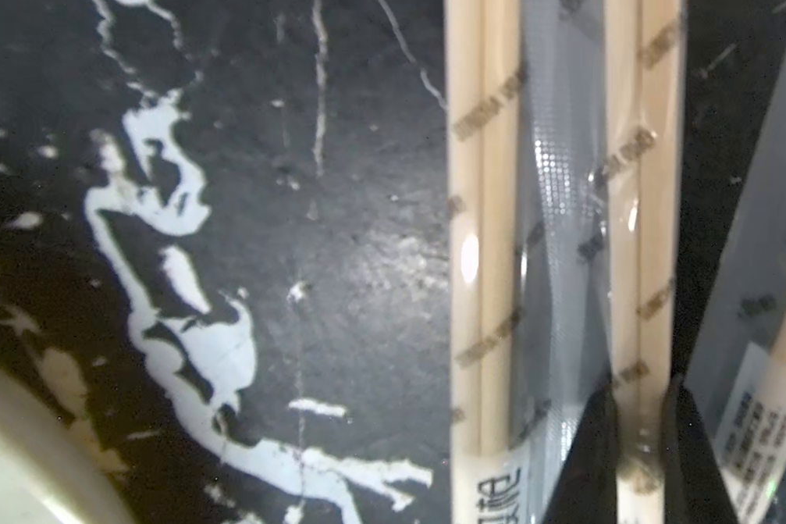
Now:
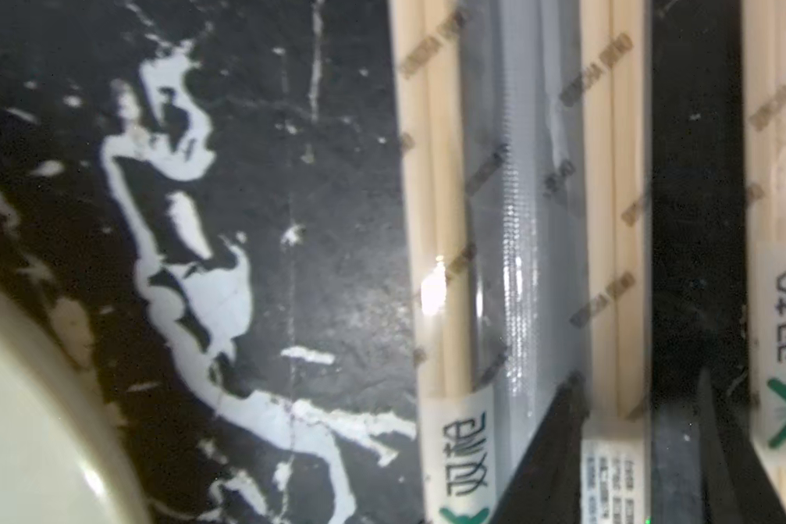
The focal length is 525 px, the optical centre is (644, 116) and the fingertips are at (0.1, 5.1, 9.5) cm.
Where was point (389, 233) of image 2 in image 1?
[404, 291]
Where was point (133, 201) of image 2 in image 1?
[122, 254]
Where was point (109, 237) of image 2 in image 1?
[98, 290]
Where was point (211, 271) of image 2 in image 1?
[211, 325]
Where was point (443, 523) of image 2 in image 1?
out of view
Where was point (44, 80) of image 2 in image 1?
[14, 129]
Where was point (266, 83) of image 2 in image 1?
[264, 136]
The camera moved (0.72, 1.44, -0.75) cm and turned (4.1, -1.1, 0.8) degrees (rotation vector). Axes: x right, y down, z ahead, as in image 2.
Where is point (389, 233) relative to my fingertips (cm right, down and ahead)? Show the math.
Match in image 1: (404, 291)
Lens distortion: small
Corrected for the turn = (404, 291) rotated by (-4.1, 1.1, -0.8) degrees = (413, 335)
Disparity in y = 335 - 233 = 102 px
Pixels from centre = 335 - 116 = 219 px
Depth = (focal length × move down - pixels from centre × move ahead) / disparity = (525 × 1.44 - 219 × (-0.75)) / 102 = (756 - (-164.25)) / 102 = 920.25 / 102 = 9.0 cm
Right of the camera = (x - centre x) × depth / focal length = (389 - 644) × 9.0 / 525 = -4.4 cm
Down from the camera = (y - centre y) × depth / focal length = (233 - 116) × 9.0 / 525 = 2.0 cm
Offset = (right, down, depth) - fingertips = (-4.4, 2.0, 9.0) - (0.1, 5.1, 9.5) = (-4.5, -3.1, -0.5) cm
Between the fingers? no
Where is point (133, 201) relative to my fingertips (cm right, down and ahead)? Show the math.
Match in image 1: (122, 254)
Lens distortion: small
Corrected for the turn = (122, 254) rotated by (-4.1, 1.1, -0.8) degrees = (133, 299)
Disparity in y = 299 - 201 = 98 px
Pixels from centre = 299 - 116 = 183 px
Depth = (focal length × move down - pixels from centre × move ahead) / disparity = (525 × 1.44 - 183 × (-0.75)) / 98 = (756 - (-137.25)) / 98 = 893.25 / 98 = 9.1 cm
Right of the camera = (x - centre x) × depth / focal length = (133 - 644) × 9.1 / 525 = -8.9 cm
Down from the camera = (y - centre y) × depth / focal length = (201 - 116) × 9.1 / 525 = 1.5 cm
Offset = (right, down, depth) - fingertips = (-8.9, 1.5, 9.1) - (0.1, 5.1, 9.5) = (-9.0, -3.6, -0.4) cm
Between the fingers? no
